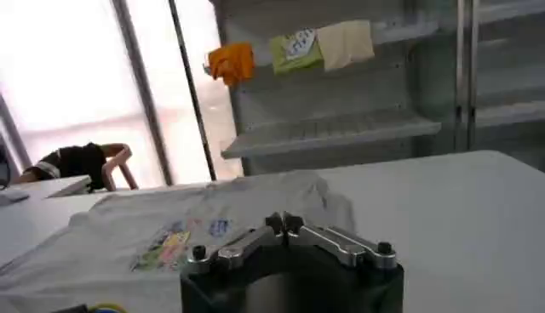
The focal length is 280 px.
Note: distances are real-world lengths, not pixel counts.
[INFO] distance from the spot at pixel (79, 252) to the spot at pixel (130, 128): 1.74 metres.
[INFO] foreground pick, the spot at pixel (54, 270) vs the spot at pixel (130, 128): The spot at pixel (54, 270).
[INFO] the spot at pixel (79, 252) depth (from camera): 0.48 metres.
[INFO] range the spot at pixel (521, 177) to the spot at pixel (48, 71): 2.62 metres.
